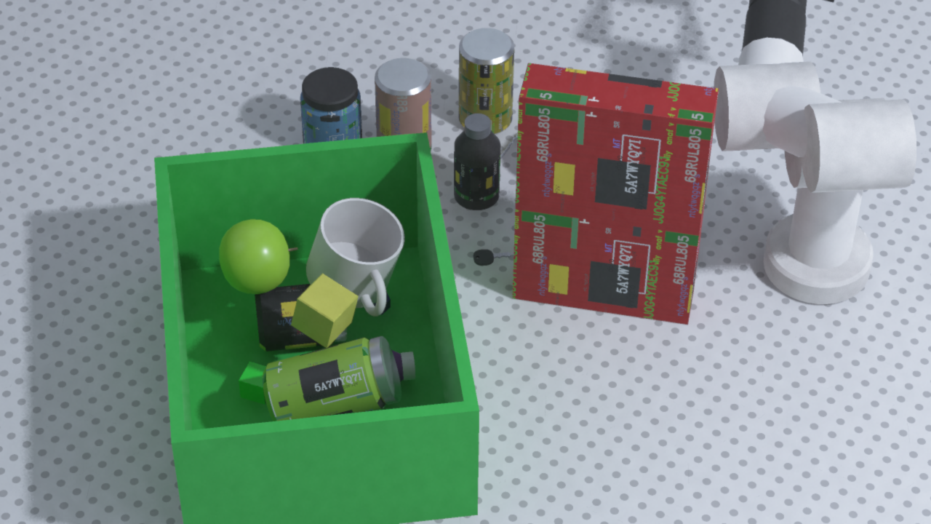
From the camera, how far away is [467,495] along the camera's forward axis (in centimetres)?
219.7

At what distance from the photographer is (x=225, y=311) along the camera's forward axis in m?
2.412

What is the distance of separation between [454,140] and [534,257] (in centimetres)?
20.0

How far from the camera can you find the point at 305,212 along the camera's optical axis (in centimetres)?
241.7

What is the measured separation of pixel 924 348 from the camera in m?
2.385

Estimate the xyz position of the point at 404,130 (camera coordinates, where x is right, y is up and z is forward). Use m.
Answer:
(-0.072, 0.155, 2.530)

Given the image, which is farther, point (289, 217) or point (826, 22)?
point (826, 22)

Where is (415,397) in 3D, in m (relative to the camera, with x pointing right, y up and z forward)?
(-0.054, -0.147, 2.328)

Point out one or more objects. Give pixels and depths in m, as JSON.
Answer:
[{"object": "bottle", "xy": [476, 164], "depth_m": 2.474}, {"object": "cube", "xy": [324, 310], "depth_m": 2.216}]

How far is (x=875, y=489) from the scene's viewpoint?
7.381 ft

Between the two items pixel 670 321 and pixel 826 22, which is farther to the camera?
pixel 826 22

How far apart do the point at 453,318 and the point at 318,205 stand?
0.300m

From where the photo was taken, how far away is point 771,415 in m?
2.318

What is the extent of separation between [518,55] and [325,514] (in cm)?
77.1

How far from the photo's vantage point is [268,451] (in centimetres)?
210.0

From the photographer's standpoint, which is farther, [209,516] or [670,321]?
[670,321]

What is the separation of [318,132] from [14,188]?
0.366 m

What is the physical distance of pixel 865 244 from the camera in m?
2.445
